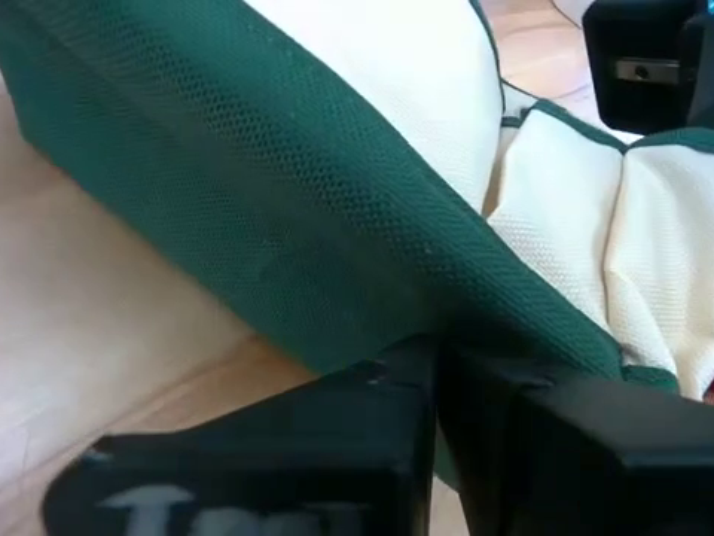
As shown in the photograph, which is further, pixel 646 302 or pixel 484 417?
pixel 646 302

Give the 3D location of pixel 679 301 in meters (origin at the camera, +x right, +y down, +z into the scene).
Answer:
(0.075, 0.008, 0.106)

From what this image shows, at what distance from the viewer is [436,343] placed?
0.286ft

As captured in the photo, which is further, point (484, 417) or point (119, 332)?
point (119, 332)

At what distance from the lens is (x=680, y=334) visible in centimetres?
10.3

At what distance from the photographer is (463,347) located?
8.3cm

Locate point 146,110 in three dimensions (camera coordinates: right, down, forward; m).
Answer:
(-0.041, -0.031, 0.097)

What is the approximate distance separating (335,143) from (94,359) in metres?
0.093

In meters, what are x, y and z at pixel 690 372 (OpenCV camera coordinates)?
(0.072, 0.023, 0.097)

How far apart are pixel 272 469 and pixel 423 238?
0.051 metres

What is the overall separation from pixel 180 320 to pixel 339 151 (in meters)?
0.088

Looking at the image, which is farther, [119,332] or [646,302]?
[119,332]

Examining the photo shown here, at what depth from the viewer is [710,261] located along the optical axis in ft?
0.348

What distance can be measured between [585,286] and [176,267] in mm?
116

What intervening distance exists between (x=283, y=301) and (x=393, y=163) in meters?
0.055

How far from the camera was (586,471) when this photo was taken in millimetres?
43

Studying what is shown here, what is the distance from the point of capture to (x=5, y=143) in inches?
5.70

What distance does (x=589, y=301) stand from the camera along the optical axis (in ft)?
0.328

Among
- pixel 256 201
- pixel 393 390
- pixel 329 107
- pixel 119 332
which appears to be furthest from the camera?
pixel 119 332

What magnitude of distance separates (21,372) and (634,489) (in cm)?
13.4

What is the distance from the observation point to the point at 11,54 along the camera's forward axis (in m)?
0.118

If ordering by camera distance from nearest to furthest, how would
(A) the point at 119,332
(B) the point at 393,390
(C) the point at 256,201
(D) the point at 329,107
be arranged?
(B) the point at 393,390 < (D) the point at 329,107 < (C) the point at 256,201 < (A) the point at 119,332

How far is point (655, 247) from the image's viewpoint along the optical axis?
111mm
